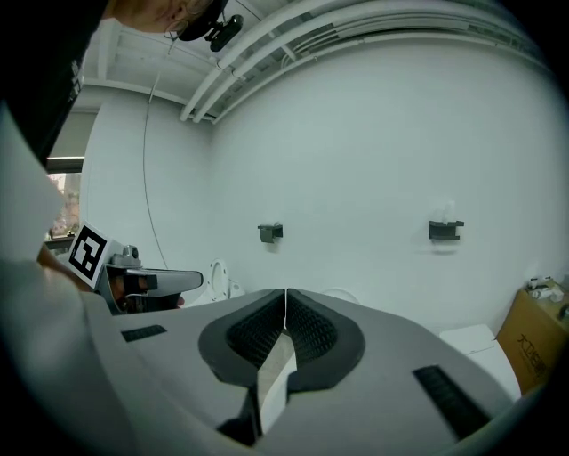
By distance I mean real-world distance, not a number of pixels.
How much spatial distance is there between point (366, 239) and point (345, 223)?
158mm

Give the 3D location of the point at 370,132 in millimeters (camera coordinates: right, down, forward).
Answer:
(500, -555, 625)

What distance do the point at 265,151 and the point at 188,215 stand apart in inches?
45.88

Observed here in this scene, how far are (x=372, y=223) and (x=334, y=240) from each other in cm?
25.2

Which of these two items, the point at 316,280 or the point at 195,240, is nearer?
the point at 316,280

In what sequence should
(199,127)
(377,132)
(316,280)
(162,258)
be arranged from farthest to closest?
(199,127) > (162,258) > (316,280) > (377,132)

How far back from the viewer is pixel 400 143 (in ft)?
1.783

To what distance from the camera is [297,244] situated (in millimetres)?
975

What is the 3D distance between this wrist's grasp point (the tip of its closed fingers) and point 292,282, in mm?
1010

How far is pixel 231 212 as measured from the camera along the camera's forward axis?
1.364 meters

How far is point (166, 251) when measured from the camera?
120.6 centimetres

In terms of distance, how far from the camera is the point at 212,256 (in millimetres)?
1640

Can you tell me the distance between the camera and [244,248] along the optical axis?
4.293 ft

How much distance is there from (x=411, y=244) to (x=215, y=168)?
1.988 meters

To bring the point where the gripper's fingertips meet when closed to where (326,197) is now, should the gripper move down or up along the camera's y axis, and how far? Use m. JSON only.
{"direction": "up", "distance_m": 0.237}

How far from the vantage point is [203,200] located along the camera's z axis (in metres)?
1.548

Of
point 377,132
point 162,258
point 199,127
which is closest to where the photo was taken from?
point 377,132

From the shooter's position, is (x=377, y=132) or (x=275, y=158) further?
(x=275, y=158)

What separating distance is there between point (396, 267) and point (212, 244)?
1.887 metres

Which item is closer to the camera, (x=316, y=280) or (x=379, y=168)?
(x=379, y=168)

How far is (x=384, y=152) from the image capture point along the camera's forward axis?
23.77 inches

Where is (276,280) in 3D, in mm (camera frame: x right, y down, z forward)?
(-74, 472, 1116)

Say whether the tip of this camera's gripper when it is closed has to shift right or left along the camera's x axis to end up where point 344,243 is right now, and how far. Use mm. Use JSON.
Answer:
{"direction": "right", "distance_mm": 371}

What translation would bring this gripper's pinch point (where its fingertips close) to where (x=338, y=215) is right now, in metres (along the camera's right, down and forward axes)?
(0.332, -0.122, 0.690)

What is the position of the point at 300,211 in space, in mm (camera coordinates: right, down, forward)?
(102, -104, 938)

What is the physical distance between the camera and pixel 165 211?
1203 mm

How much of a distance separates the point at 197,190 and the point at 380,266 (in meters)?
1.963
